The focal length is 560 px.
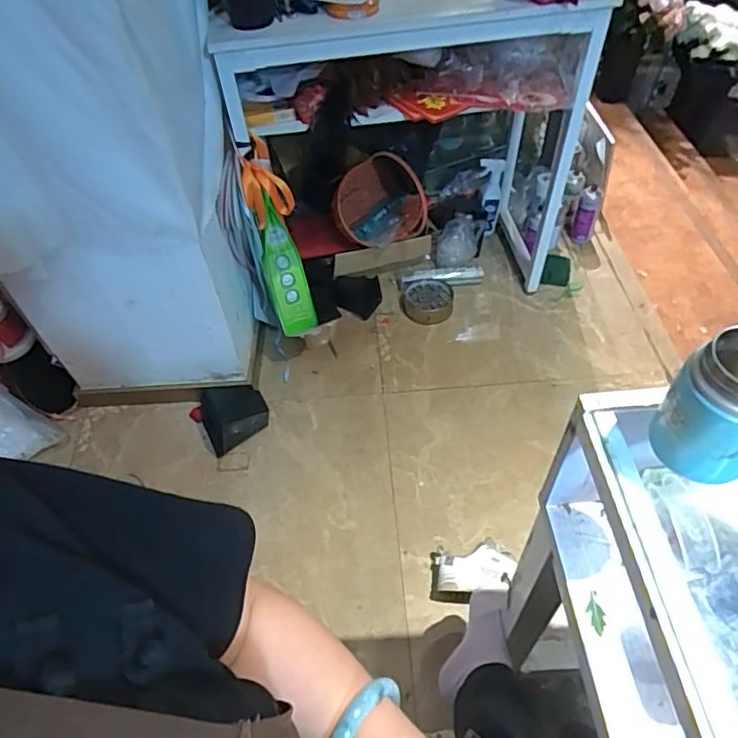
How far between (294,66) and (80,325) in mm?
726

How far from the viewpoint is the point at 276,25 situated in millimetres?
1113

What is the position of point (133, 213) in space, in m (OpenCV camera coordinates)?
(-0.441, -0.290, 1.047)

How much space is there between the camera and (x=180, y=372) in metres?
1.382

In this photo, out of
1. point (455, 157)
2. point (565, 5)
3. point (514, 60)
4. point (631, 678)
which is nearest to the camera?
point (631, 678)

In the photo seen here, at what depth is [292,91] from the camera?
3.973ft

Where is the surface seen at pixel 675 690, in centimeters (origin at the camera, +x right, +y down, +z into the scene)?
(18.5, 19.4, 34.0)

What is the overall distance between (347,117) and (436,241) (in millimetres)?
533

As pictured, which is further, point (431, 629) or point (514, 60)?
point (514, 60)

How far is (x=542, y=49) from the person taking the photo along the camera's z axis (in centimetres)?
118.8

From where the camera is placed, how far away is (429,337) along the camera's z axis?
1545mm

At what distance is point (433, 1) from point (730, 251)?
1.379 metres

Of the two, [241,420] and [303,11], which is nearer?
[303,11]

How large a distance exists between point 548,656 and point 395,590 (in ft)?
0.987

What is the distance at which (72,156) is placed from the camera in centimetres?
97.4

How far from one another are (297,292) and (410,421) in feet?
1.354

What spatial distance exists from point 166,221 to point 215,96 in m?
0.289

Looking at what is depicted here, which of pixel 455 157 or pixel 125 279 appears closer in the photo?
pixel 125 279

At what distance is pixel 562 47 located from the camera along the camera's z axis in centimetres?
117.2

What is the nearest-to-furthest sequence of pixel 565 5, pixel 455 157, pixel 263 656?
1. pixel 263 656
2. pixel 565 5
3. pixel 455 157

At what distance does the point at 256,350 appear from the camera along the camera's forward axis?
4.999ft

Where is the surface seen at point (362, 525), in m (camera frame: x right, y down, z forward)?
(-0.015, 0.341, 1.215)

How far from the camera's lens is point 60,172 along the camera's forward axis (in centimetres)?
99.2
